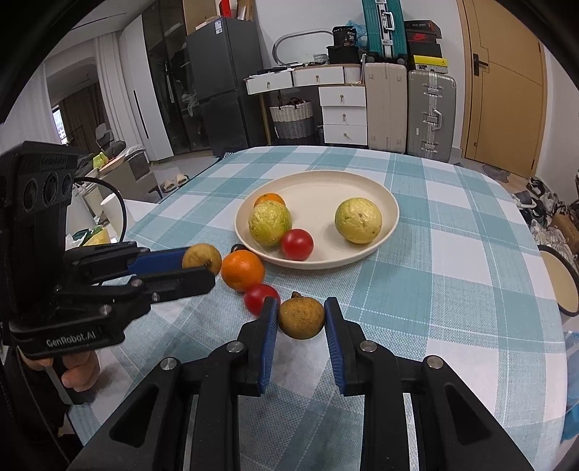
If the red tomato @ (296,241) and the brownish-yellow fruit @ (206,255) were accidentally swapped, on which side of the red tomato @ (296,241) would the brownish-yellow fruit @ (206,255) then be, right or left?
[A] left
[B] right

B

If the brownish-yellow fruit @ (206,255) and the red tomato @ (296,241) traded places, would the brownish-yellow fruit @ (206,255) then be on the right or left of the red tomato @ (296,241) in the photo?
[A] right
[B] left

A

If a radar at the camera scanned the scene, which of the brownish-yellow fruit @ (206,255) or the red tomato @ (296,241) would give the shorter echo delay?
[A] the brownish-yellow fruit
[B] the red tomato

A

